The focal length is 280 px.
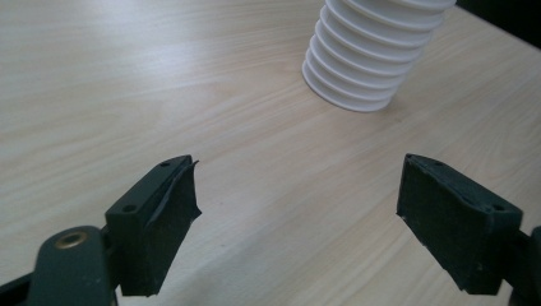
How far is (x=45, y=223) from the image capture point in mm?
134

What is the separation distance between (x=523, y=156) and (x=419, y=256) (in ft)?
0.577

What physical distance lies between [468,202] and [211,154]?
0.469 feet

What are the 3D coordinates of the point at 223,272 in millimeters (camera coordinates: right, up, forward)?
(-23, -59, 137)

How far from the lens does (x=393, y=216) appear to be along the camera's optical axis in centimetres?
17.9

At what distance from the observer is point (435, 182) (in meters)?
0.077

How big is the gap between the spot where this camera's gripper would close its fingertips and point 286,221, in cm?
5.8

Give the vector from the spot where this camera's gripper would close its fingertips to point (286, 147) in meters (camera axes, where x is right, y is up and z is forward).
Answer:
(0.002, 0.012, 0.084)

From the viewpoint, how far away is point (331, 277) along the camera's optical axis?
146mm

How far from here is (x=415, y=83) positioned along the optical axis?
0.292 meters

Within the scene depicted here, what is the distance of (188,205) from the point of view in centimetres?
9.1

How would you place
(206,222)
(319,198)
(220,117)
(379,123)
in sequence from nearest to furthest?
(206,222), (319,198), (220,117), (379,123)

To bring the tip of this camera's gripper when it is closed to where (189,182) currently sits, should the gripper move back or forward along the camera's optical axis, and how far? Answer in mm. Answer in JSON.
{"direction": "back", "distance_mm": 21}

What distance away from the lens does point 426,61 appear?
329mm

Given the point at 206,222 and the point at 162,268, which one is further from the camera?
the point at 206,222

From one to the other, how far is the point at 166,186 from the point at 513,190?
10.37 inches

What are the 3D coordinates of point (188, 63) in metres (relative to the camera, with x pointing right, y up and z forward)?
(-0.070, 0.077, 0.235)

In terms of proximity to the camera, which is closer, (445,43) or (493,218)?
(493,218)

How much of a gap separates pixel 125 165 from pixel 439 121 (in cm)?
26.3

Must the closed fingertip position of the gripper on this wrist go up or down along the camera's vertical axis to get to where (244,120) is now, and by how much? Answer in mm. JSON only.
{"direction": "up", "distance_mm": 32}

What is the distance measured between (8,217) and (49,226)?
0.063 feet

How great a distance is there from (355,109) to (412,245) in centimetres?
11.7

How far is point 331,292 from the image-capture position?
141 millimetres

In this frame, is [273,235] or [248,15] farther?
[248,15]

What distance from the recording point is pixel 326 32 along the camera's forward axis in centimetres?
21.4

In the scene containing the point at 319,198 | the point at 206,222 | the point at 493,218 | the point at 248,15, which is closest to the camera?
the point at 493,218

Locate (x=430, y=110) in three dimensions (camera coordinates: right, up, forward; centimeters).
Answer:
(15.4, 4.1, 26.5)
